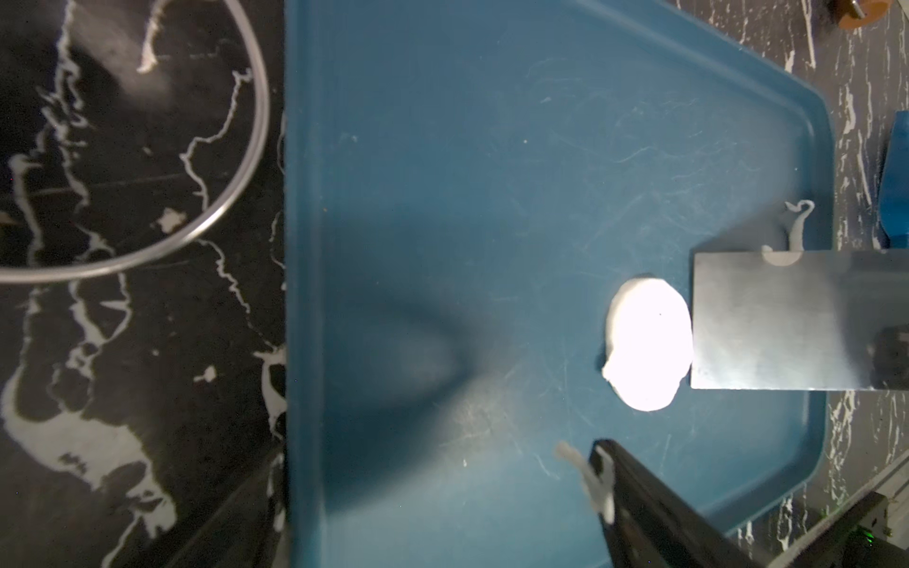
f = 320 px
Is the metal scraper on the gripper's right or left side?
Right.

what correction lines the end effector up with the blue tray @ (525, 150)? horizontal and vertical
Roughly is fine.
Right: 32 mm / up: 73 mm.

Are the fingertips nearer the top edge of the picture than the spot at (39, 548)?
Yes.

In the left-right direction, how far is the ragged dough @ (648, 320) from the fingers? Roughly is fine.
Right: 100 mm.

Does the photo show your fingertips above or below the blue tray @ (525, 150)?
Below.

